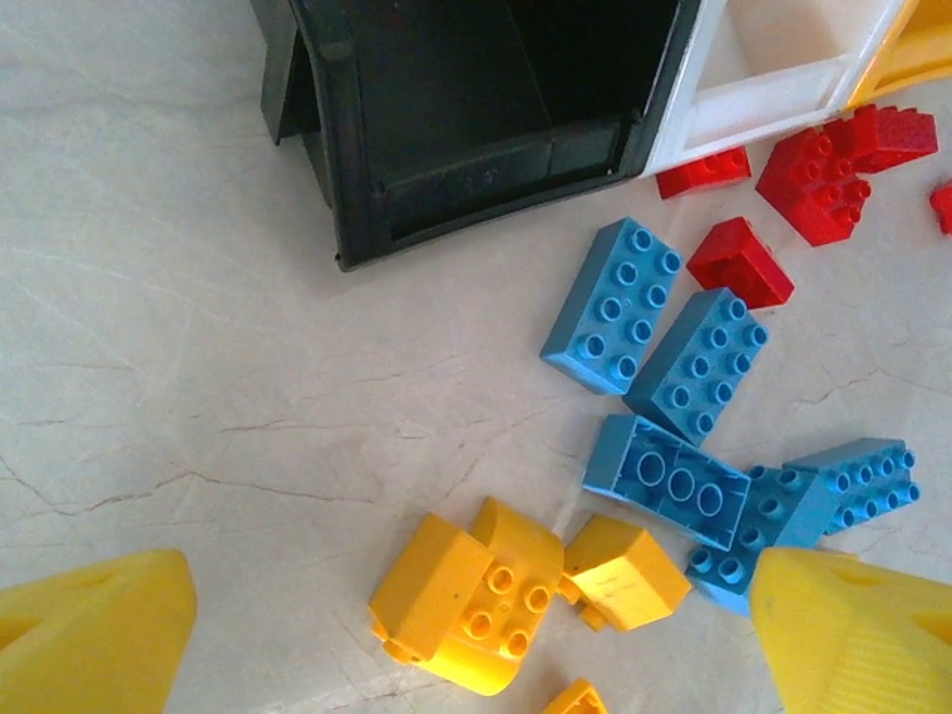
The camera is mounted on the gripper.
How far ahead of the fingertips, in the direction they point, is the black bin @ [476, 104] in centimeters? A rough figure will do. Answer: Approximately 18 cm.
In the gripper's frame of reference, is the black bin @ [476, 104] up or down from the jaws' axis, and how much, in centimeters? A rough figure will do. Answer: Up 6 cm.
